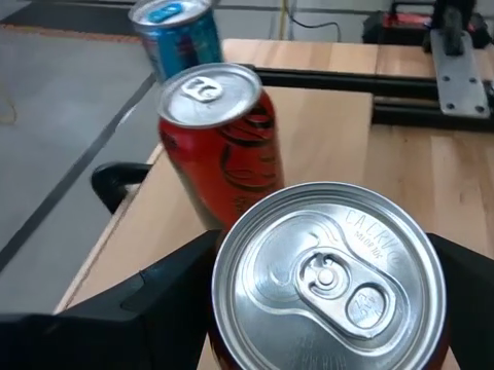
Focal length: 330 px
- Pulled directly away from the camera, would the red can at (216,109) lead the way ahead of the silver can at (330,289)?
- Yes
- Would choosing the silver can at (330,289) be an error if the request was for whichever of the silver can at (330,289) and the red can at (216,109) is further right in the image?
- No
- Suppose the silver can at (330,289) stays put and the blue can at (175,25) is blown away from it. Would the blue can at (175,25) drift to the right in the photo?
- No
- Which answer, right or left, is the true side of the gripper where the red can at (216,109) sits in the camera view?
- Left
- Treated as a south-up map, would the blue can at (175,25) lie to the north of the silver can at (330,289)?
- No
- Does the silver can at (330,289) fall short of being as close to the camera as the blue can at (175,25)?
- No
